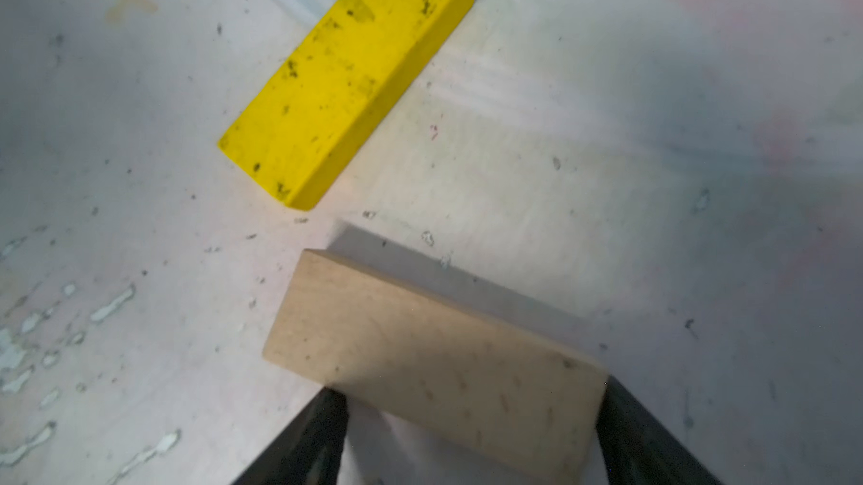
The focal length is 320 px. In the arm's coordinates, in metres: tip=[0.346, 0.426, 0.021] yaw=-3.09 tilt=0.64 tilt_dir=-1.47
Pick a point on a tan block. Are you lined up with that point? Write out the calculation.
Tan block: pixel (435, 358)
Going straight down, the gripper lands at: (462, 391)
Offset right in the picture ~ -0.006 m
Offset up in the picture ~ 0.011 m
Picture right, in the arm's axes = (cos(yaw), sin(yaw)) = (cos(-3.09), sin(-3.09)) = (-0.999, -0.052)
Picture up, in the arm's axes = (-sin(yaw), cos(yaw)) = (0.052, -0.999)
Move = offset right * picture right + offset up * picture up = -0.006 * (-0.999, -0.052) + 0.011 * (0.052, -0.999) = (0.007, -0.011) m
Target = tip + move = (0.346, 0.426) + (0.007, -0.011) = (0.353, 0.415) m
Distance to move = sqrt(0.007**2 + (-0.011)**2) = 0.013 m
Lined up (within 0.02 m)? 0.013 < 0.02, so yes
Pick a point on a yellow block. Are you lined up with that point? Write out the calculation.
Yellow block: pixel (345, 65)
Going straight down, the gripper lands at: (462, 391)
Offset right in the picture ~ -0.036 m
Offset up in the picture ~ 0.091 m
Picture right, in the arm's axes = (cos(yaw), sin(yaw)) = (cos(-3.09), sin(-3.09)) = (-0.999, -0.052)
Picture up, in the arm's axes = (-sin(yaw), cos(yaw)) = (0.052, -0.999)
Move = offset right * picture right + offset up * picture up = -0.036 * (-0.999, -0.052) + 0.091 * (0.052, -0.999) = (0.041, -0.089) m
Target = tip + move = (0.346, 0.426) + (0.041, -0.089) = (0.387, 0.337) m
Distance to move = sqrt(0.041**2 + (-0.089)**2) = 0.098 m
Lined up (within 0.02 m)? 0.098 >= 0.02, so no
